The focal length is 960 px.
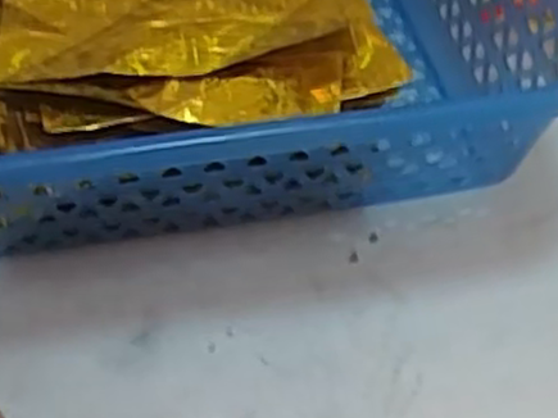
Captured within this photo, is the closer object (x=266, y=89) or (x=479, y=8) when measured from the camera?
(x=266, y=89)

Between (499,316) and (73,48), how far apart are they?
20.2cm

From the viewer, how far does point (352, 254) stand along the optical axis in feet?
1.334

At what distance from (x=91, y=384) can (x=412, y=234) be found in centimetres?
14.8

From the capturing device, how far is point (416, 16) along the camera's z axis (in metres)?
0.491

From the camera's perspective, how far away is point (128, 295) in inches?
15.23

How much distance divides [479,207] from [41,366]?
0.639 ft

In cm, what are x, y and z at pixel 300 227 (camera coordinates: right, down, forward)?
(0.9, 0.8, 41.0)

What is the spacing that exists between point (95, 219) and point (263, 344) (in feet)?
0.265

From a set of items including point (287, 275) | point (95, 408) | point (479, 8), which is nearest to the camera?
point (95, 408)

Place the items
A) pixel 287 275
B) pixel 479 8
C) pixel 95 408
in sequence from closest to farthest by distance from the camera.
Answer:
pixel 95 408, pixel 287 275, pixel 479 8

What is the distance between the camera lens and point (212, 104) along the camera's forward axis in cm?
37.0

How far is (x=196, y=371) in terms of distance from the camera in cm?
36.8

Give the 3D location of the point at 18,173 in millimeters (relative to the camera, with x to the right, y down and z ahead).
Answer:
(-88, -12, 318)

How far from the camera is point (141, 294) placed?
0.387 meters

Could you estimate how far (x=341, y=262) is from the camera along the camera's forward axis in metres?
0.403

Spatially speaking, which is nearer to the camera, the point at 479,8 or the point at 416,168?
the point at 416,168

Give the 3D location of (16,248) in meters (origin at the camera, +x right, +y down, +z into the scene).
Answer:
(-0.104, 0.016, 0.375)

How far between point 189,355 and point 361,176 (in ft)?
0.319

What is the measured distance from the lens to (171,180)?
1.174ft

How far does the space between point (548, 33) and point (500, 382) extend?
0.145 metres

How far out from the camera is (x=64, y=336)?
0.374 metres

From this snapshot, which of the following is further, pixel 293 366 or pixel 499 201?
pixel 499 201
